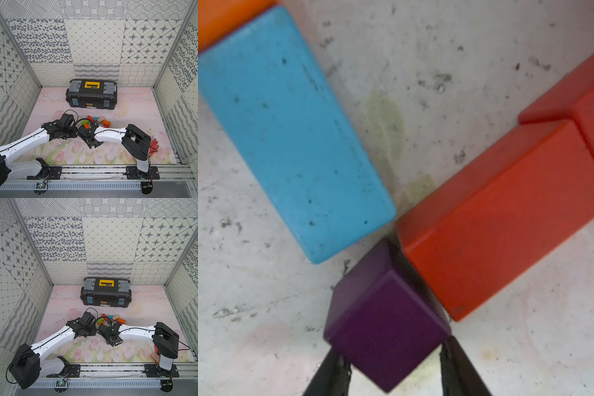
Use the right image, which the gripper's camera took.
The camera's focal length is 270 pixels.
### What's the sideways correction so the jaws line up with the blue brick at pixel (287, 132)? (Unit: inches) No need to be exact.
Best guess: 1in left.

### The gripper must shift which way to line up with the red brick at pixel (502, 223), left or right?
Right, as far as I can tell.

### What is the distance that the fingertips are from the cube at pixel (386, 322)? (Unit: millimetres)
22mm away.

